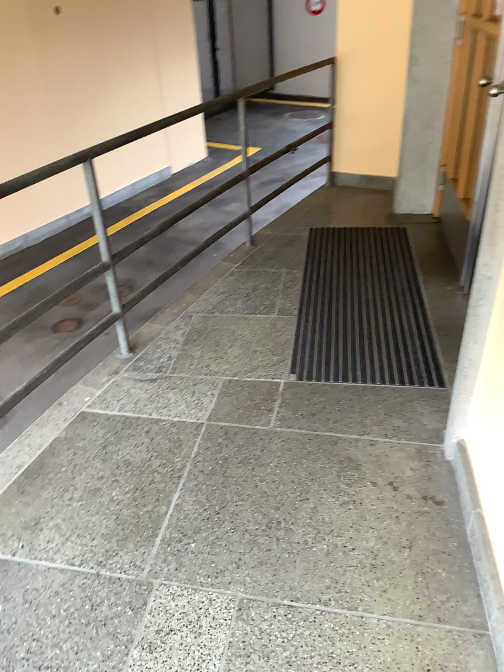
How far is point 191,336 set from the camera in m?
2.75

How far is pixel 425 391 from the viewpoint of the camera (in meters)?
2.27

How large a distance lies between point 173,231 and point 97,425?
1.13 meters

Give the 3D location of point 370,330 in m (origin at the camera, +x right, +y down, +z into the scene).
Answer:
(0.58, 0.01, 2.70)

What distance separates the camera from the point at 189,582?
62.7 inches

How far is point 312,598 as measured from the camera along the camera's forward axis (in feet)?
5.03

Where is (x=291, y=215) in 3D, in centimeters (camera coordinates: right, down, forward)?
(29, -82, 401)

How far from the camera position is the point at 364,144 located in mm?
4359

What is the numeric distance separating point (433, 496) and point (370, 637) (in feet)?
1.75

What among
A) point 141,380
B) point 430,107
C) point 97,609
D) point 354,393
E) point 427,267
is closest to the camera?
point 97,609

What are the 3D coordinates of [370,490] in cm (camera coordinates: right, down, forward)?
(40, 54, 185)

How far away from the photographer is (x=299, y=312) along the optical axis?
289cm

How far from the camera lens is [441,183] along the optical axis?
3.66 meters

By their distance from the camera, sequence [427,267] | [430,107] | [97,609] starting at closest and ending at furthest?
1. [97,609]
2. [427,267]
3. [430,107]

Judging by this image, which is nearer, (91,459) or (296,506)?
(296,506)

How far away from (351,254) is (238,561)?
2222 millimetres

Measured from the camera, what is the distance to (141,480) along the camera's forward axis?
195 centimetres

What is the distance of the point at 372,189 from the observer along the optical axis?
442 centimetres

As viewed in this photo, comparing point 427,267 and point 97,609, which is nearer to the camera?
point 97,609

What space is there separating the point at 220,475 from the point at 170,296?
133 centimetres

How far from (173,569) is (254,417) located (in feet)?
2.35

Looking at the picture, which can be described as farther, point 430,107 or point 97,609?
point 430,107

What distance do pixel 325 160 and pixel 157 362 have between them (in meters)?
2.70
